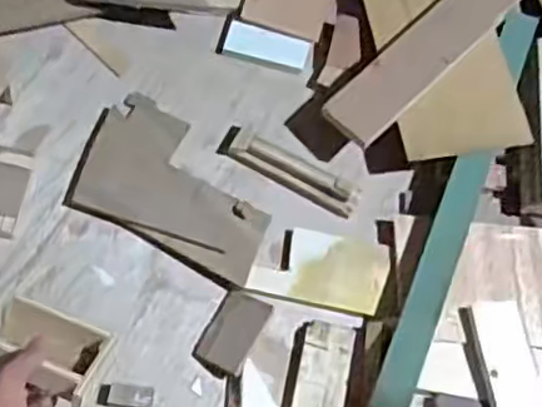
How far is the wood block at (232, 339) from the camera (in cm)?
74.3
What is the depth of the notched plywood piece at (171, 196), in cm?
80.3
